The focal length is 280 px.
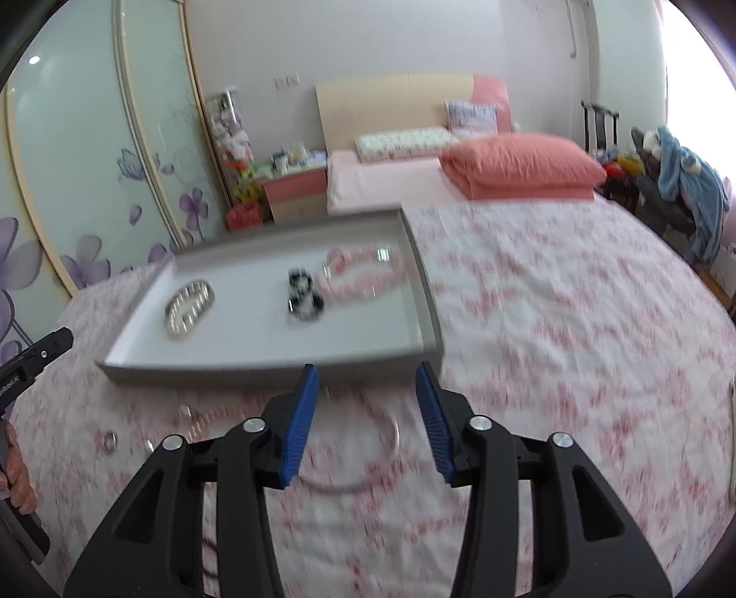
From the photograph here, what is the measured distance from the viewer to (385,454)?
0.484 ft

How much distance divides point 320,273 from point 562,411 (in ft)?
0.789

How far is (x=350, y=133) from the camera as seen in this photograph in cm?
182.7

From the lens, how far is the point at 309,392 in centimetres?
10.0

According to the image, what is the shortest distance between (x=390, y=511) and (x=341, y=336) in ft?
0.444

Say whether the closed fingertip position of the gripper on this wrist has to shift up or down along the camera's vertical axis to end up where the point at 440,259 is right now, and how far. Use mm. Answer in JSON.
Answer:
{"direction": "up", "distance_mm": 77}

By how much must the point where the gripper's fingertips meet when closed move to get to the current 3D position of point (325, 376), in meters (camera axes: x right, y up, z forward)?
(-0.027, -0.011, 0.042)

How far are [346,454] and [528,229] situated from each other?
0.325 m

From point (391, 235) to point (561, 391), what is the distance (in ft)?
0.775

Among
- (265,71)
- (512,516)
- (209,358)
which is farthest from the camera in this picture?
(265,71)

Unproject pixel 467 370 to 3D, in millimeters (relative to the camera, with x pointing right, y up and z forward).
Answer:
(69, -49, 183)

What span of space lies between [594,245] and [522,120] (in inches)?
95.10

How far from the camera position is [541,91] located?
1.647 meters

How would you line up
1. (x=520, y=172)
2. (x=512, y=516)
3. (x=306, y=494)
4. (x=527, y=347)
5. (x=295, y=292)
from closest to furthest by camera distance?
(x=512, y=516) → (x=306, y=494) → (x=527, y=347) → (x=295, y=292) → (x=520, y=172)

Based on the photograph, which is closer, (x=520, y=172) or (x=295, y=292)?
(x=295, y=292)

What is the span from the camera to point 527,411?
15.0cm

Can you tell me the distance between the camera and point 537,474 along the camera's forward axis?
0.199 feet

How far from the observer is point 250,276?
0.993 feet

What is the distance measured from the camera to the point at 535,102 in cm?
172.1

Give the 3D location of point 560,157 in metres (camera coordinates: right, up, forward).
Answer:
(0.816, 0.601, 0.887)

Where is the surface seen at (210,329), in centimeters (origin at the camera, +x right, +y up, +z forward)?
(-15.3, -3.0, 24.6)

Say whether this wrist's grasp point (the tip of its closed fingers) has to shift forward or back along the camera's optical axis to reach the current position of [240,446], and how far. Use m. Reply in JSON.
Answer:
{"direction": "back", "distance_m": 0.065}

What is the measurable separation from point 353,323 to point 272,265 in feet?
0.458

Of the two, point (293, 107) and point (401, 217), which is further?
point (293, 107)

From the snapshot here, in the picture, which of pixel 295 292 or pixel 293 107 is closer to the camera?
pixel 295 292

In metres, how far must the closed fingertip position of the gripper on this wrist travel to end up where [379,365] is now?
0.037

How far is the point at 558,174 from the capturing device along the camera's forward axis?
2.938 ft
